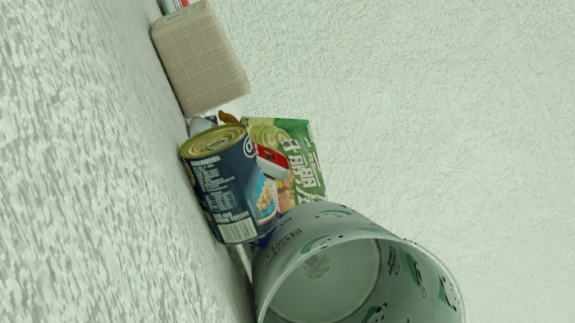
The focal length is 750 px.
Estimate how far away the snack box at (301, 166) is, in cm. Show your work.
Edges: (258, 117), (287, 211)
Physical span ≈ 14.8 cm
Span in pixels = √((287 - 258)² + (211 - 117)²) = 98 px
Depth = focal length × physical span / span in pixels = 750 × 14.8 / 98 = 113.3 cm
